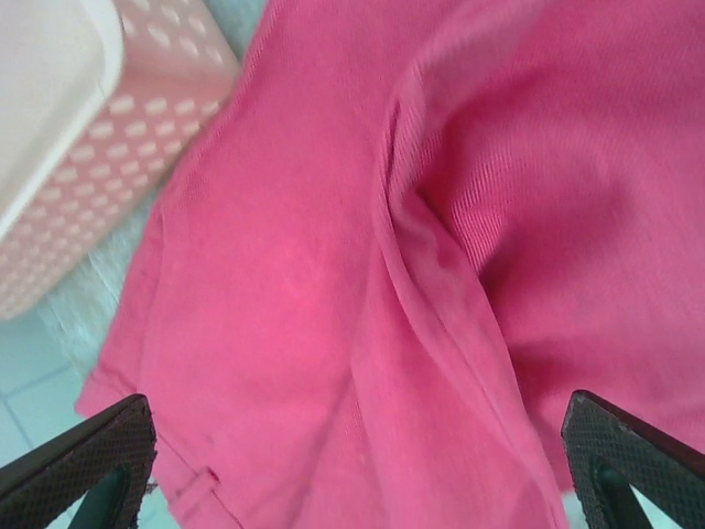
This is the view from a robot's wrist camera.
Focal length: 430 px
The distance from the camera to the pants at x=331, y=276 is 21.6 centimetres.
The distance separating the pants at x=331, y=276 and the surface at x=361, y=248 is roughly 2.3 centimetres.
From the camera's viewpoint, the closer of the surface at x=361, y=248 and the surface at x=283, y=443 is the surface at x=361, y=248.
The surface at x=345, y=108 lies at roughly 19.0 centimetres from the camera.
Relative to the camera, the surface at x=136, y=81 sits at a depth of 14.0 centimetres.
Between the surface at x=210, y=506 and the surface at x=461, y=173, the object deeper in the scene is the surface at x=210, y=506.
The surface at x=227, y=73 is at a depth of 19.1 centimetres.
